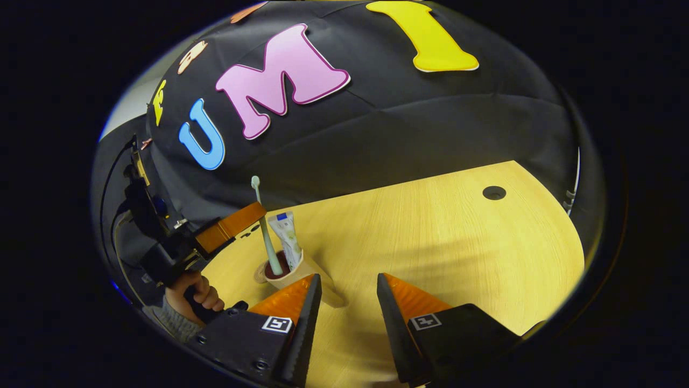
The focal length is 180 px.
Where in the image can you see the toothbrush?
(265, 229)

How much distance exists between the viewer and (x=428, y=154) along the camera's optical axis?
1.262 ft

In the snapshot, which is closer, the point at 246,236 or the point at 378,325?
the point at 378,325

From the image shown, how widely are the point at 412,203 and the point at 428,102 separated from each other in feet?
0.860

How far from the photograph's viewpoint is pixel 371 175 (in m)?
0.480

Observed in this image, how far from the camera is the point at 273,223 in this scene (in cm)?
20.1

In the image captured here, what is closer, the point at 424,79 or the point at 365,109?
the point at 424,79

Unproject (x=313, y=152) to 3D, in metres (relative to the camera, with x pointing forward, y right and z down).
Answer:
(0.459, -0.088, -0.144)

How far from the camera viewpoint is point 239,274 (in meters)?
0.388

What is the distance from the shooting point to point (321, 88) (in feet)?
1.043

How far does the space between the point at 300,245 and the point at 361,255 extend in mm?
183

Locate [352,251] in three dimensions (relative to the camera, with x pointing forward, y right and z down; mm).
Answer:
(315, 14, 114)

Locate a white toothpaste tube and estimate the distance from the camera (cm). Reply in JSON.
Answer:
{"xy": [286, 234], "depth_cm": 20.2}

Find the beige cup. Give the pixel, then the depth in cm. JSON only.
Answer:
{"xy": [301, 272], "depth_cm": 20.0}

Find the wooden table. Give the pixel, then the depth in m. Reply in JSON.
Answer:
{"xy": [441, 242], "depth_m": 0.236}

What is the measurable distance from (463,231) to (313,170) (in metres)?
0.431

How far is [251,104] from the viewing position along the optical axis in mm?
364

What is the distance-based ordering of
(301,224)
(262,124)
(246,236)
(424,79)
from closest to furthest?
(424,79)
(262,124)
(301,224)
(246,236)

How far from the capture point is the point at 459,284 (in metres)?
0.157

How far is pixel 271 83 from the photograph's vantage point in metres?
0.314

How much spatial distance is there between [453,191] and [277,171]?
518mm
